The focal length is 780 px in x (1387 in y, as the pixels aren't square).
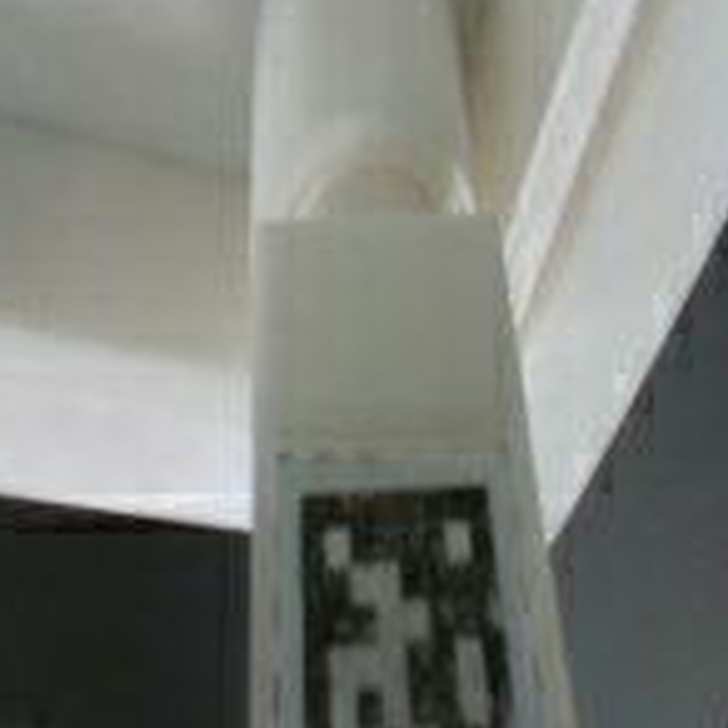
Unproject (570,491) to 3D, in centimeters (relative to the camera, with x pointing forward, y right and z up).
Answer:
(14.3, 3.7, -1.3)

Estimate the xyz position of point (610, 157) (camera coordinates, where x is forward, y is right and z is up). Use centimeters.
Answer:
(10.6, 3.3, 1.6)

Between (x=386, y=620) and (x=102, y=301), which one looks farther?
(x=102, y=301)

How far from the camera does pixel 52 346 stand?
120mm

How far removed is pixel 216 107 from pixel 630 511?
126 mm

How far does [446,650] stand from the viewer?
0.256ft

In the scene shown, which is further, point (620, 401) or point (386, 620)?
point (620, 401)

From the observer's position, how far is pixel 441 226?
0.096 m

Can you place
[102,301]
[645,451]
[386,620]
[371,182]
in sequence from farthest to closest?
[645,451] > [102,301] > [371,182] > [386,620]

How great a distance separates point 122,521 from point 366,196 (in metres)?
0.116

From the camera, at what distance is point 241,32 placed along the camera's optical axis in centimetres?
12.6

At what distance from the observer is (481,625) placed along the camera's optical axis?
0.260ft

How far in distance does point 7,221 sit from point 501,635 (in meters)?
0.088

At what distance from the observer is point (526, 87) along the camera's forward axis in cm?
11.0

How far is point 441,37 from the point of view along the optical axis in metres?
0.114

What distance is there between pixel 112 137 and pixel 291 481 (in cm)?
6.8

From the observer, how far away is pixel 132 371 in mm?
123

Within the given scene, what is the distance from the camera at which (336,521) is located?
82mm

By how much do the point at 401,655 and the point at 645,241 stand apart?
58 mm

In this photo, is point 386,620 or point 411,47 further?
point 411,47

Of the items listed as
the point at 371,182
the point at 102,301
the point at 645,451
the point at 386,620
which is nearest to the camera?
the point at 386,620

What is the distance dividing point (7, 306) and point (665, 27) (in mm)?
95

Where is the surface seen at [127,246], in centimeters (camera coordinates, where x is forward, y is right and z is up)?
(12.8, -3.9, 1.1)
